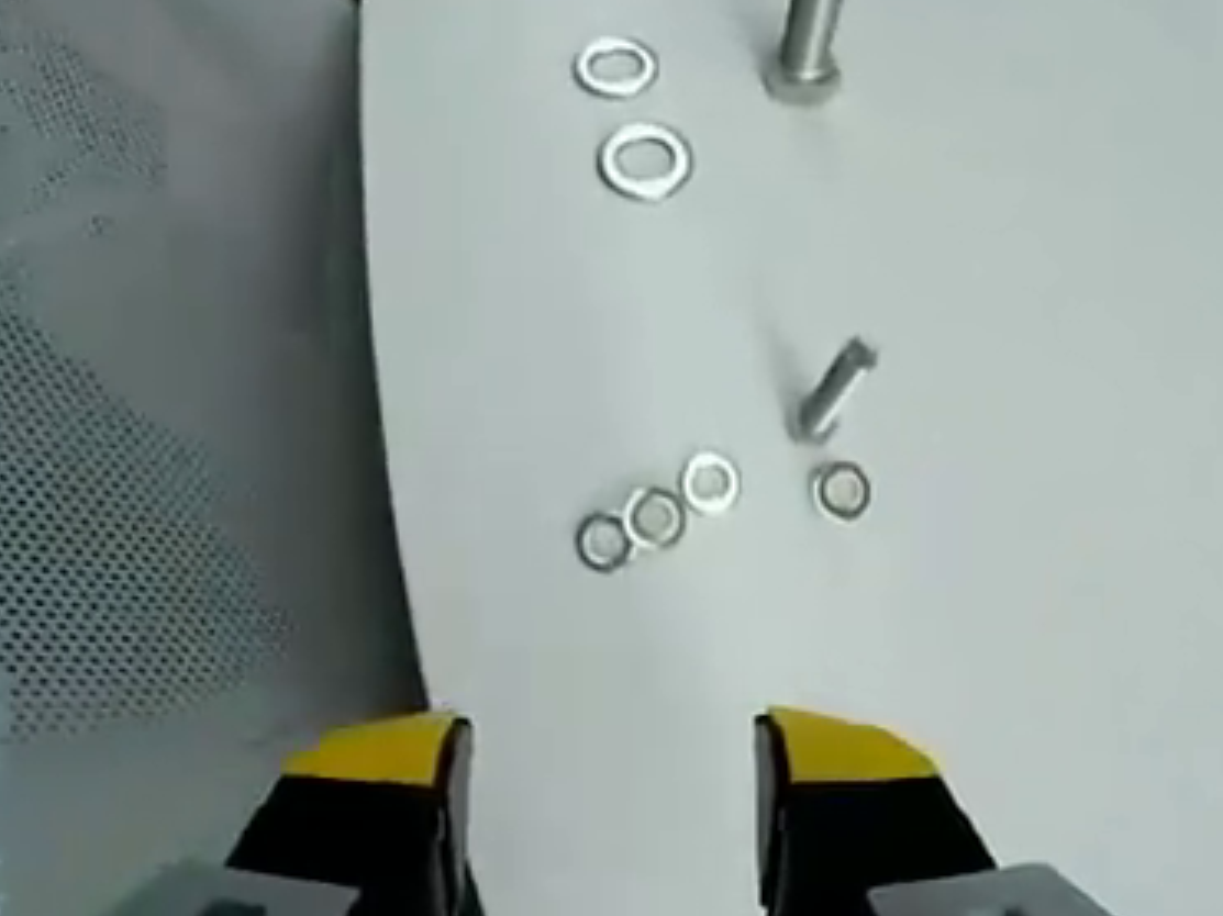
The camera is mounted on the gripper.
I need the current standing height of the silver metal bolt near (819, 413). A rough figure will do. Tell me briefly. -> As it sits, the silver metal bolt near (819, 413) is 62 mm tall.
